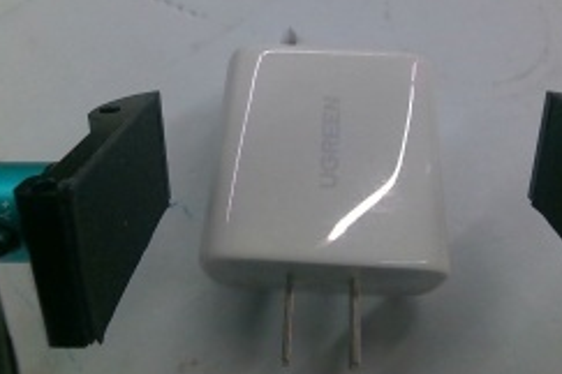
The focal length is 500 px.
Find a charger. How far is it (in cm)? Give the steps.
Location: (327, 215)
Edge pixels: (210, 202), (441, 210)
Apparent span = sqrt((441 - 210)^2 + (210 - 202)^2) = 231 px
Physical span ≈ 4.5 cm
Depth = focal length * physical span / apparent span = 500 * 4.5 / 231 = 9.7 cm
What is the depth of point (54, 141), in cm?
13.1
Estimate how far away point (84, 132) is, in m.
0.133
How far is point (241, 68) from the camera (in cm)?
11.1
